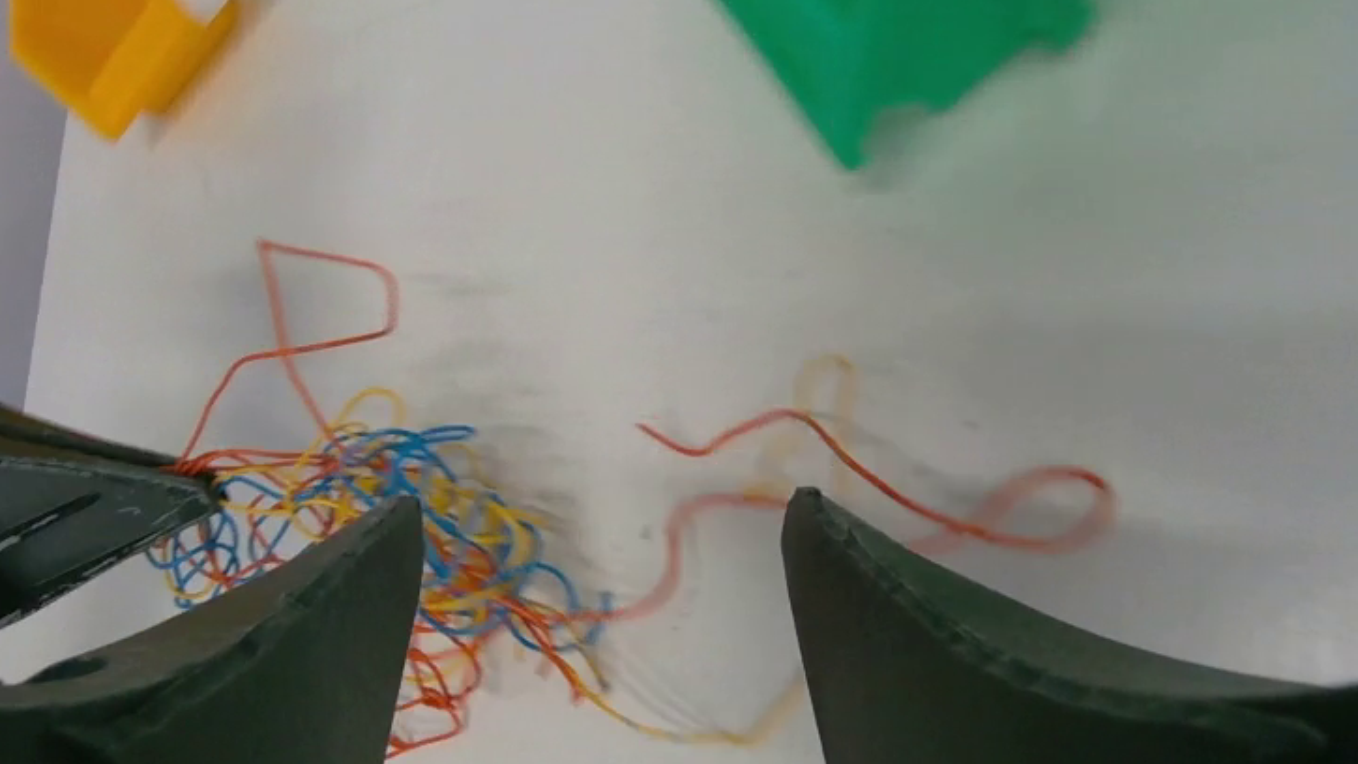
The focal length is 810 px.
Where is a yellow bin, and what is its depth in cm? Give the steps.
Position in the image: (109, 40)
Opposite edges: (9, 3), (194, 76)
Span in pixels = sqrt((194 - 9)^2 + (76 - 3)^2) = 199 px
True span ≈ 11.1 cm
Distance = focal length * true span / span in pixels = 810 * 11.1 / 199 = 45.2 cm
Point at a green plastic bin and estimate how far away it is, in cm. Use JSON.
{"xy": [881, 30], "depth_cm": 16.6}
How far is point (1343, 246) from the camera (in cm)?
16.0
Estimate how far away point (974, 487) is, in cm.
19.7
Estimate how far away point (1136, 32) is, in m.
0.187
